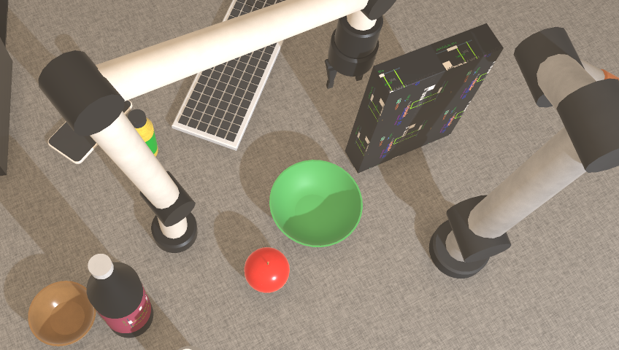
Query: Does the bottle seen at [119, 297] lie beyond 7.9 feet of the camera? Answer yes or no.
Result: No
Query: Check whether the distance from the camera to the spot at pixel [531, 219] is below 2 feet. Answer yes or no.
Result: No
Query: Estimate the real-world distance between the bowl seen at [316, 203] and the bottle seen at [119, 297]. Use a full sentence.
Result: From the bowl seen at [316, 203] to the bottle seen at [119, 297] it is 1.4 feet.
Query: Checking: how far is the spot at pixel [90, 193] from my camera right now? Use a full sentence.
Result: The z-distance from the camera to the spot at pixel [90, 193] is 4.2 feet.
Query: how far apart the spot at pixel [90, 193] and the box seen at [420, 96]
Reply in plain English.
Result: Straight-line distance, the spot at pixel [90, 193] to the box seen at [420, 96]: 2.0 feet.
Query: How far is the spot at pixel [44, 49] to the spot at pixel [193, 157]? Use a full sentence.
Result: A string stretched from the spot at pixel [44, 49] to the spot at pixel [193, 157] would measure 1.2 feet.
